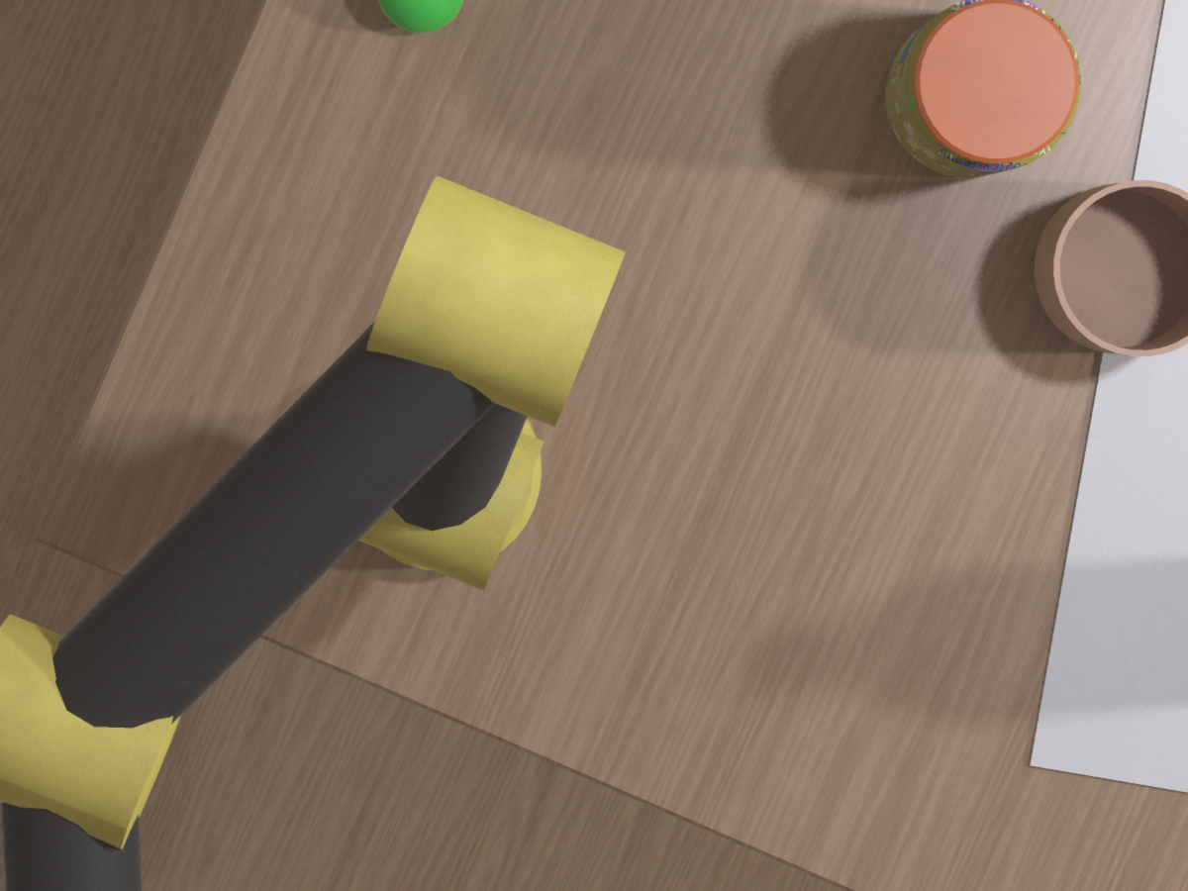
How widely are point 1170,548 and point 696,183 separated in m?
0.29

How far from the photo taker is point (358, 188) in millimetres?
1996

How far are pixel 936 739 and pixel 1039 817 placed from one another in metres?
0.06

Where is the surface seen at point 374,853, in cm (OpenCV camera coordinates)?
(-14.7, 27.4, 274.9)

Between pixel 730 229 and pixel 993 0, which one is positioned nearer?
pixel 993 0

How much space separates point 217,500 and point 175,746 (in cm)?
114.4

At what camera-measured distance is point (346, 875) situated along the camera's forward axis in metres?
2.75

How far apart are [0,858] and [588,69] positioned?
0.97m

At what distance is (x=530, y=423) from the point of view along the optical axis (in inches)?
78.45

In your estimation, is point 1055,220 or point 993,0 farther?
point 1055,220

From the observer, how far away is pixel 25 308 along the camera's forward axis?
8.966 ft

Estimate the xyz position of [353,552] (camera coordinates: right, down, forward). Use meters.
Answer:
(-0.117, 0.053, 2.004)

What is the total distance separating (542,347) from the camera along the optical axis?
61.32 inches

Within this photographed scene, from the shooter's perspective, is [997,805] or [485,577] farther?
[997,805]

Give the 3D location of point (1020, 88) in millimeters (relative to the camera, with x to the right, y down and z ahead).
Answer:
(192, -161, 1848)

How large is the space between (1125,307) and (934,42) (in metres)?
0.21

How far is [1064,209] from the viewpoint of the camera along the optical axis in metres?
1.97

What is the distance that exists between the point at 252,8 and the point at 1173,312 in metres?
0.92

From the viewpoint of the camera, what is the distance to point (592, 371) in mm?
2000

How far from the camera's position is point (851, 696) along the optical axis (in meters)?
2.01

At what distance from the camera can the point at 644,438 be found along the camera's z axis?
6.568ft
